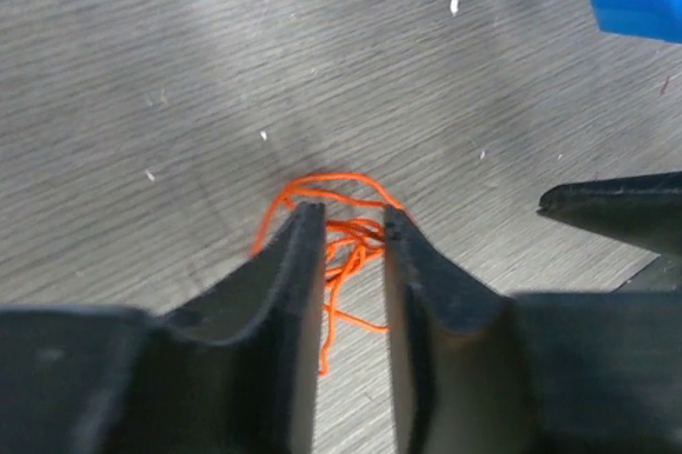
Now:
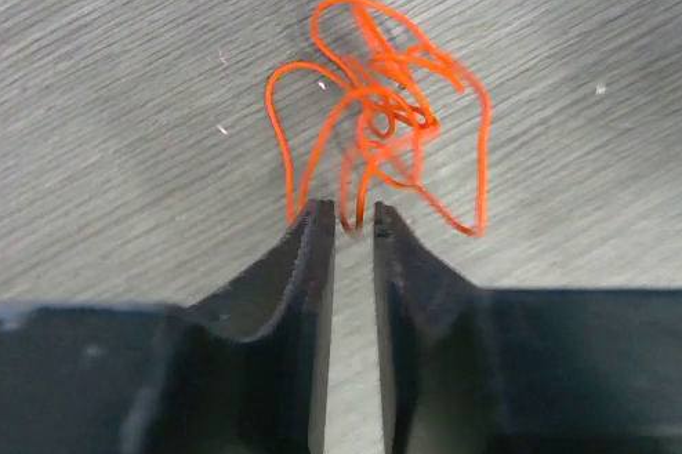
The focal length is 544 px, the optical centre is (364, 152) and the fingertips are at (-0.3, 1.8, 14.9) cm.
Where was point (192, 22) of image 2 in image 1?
[136, 53]
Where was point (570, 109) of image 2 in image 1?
[460, 170]
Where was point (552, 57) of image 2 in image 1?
[455, 125]
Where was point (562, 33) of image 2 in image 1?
[466, 106]
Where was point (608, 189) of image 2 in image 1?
[471, 235]
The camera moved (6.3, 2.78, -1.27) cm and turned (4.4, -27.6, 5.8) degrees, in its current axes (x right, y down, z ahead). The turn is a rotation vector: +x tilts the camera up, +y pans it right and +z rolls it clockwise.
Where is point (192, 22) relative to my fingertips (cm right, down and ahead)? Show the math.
Match in image 1: (136, 53)
Lens distortion: small
With the camera's turn undone = (136, 53) rotated by (-4.4, 27.6, -5.8) degrees = (405, 111)
Disparity in x = 405 − 192 = 213 px
Pixels from centre = 405 − 364 = 41 px
Depth = (focal length × move right − pixels from centre × move ahead) / disparity = (544 × 6.3 − 41 × (-1.27)) / 213 = (3427.2 − (-52.07)) / 213 = 3479.27 / 213 = 16.3 cm
Right of the camera = (x − centre x) × depth / focal length = (192 − 364) × 16.3 / 544 = -5.2 cm
Down from the camera = (y − centre y) × depth / focal length = (22 − 152) × 16.3 / 544 = -3.9 cm
Offset = (right, down, depth) − fingertips = (-5.2, -3.9, 16.3) − (-0.3, 1.8, 14.9) = (-4.9, -5.7, 1.4) cm
Would closing now pinch that exact spot? no
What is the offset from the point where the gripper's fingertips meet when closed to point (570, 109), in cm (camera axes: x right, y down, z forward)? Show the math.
Match in image 1: (460, 170)
Lens distortion: small
With the camera's turn undone = (460, 170) rotated by (-4.4, 27.6, -5.8) degrees = (789, 194)
Disparity in x = 789 − 570 = 219 px
Pixels from centre = 789 − 364 = 425 px
Depth = (focal length × move right − pixels from centre × move ahead) / disparity = (544 × 6.3 − 425 × (-1.27)) / 219 = (3427.2 − (-539.75)) / 219 = 3966.95 / 219 = 18.1 cm
Right of the camera = (x − centre x) × depth / focal length = (570 − 364) × 18.1 / 544 = 6.9 cm
Down from the camera = (y − centre y) × depth / focal length = (109 − 152) × 18.1 / 544 = -1.4 cm
Offset = (right, down, depth) − fingertips = (6.9, -1.4, 18.1) − (-0.3, 1.8, 14.9) = (7.2, -3.2, 3.2) cm
Would closing now pinch that exact spot? no
